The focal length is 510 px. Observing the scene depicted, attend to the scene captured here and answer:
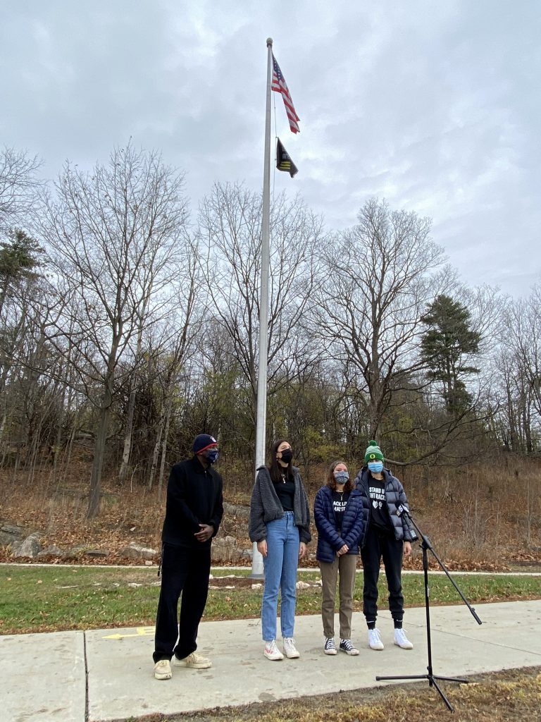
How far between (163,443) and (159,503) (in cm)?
544

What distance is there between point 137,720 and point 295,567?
2.01 m

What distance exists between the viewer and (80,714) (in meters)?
3.23

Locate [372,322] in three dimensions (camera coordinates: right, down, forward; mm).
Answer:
(5200, -1948, 25875)

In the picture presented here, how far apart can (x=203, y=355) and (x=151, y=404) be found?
464 centimetres

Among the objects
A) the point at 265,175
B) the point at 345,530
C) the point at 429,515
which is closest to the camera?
the point at 345,530

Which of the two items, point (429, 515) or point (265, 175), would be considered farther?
point (429, 515)

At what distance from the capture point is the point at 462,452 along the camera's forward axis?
107ft

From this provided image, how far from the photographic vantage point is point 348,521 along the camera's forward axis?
16.5 feet

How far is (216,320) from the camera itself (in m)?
19.8

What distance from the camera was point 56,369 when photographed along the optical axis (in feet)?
84.2

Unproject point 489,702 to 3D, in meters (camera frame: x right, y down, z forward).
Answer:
(1.59, 2.49, 3.71)

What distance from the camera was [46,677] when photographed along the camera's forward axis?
3.90 meters

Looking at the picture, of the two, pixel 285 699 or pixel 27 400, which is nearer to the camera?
pixel 285 699

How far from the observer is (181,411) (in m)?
28.8

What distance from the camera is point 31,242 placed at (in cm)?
1938

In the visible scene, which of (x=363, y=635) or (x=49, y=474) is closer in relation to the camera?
(x=363, y=635)

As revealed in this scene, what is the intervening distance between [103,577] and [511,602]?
7481mm

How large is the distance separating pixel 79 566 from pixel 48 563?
1.20 m

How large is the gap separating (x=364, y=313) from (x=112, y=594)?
2027 centimetres

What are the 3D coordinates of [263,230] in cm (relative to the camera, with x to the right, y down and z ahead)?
(-16, -315, 1230)

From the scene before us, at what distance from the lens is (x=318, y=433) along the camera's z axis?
2594cm

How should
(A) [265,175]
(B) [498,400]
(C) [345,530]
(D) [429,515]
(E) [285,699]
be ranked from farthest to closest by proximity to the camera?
(B) [498,400] > (D) [429,515] > (A) [265,175] > (C) [345,530] > (E) [285,699]
